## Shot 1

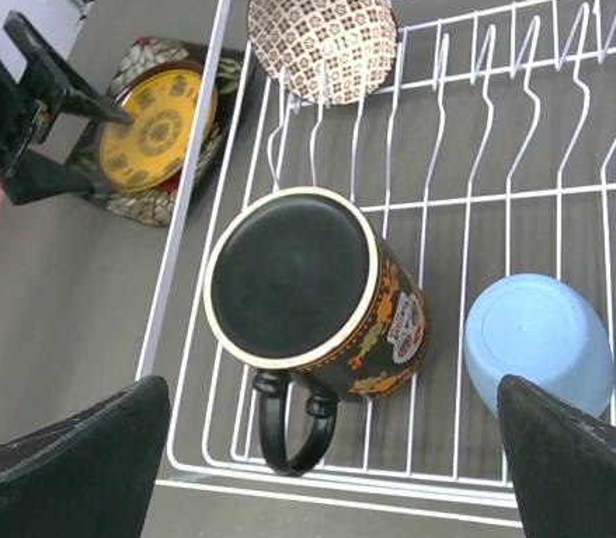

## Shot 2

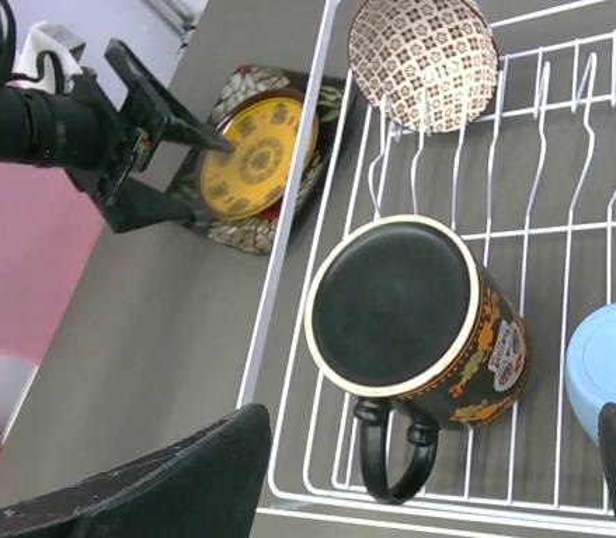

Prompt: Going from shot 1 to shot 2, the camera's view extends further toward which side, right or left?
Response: left

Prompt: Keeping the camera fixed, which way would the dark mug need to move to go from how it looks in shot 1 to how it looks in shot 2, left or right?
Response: right

